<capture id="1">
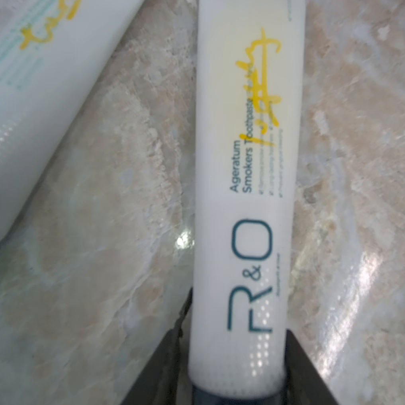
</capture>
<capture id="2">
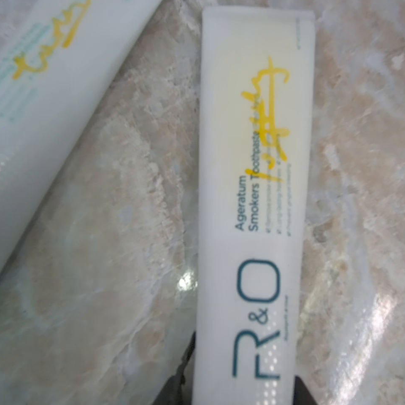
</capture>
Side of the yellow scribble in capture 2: left.
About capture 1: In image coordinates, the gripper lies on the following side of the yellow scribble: right.
